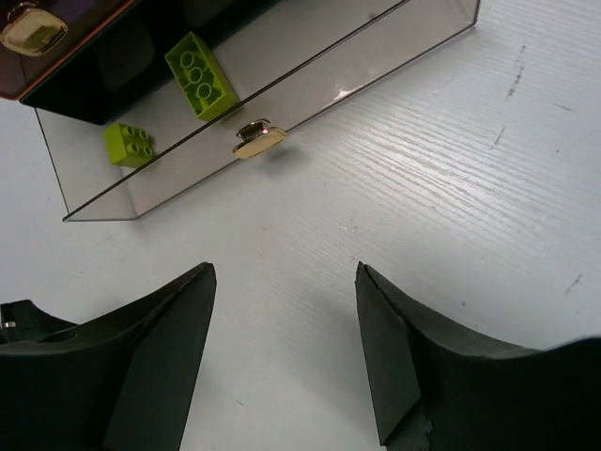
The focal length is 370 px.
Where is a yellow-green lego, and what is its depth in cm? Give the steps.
Location: (199, 76)
Edge pixels: (180, 86), (218, 66)
Span in pixels = sqrt((218 - 180)^2 + (86 - 66)^2) = 43 px
True span ≈ 3.6 cm
Distance from the camera = focal length * true span / span in pixels = 370 * 3.6 / 43 = 31.0 cm
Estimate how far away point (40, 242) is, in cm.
40.7
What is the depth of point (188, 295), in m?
0.12
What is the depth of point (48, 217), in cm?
40.2
